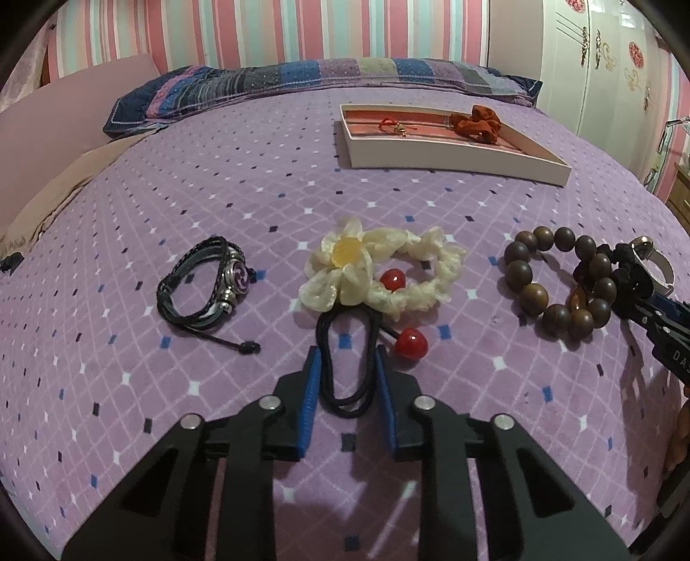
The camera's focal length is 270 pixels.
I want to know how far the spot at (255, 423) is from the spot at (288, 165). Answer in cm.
about 29.6 centimetres

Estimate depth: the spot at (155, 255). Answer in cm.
about 18.6 centimetres

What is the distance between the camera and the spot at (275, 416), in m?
about 0.070 metres

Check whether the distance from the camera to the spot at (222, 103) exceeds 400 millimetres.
yes

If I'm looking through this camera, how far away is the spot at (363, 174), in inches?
about 10.4 inches

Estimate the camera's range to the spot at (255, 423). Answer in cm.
about 6.4 centimetres

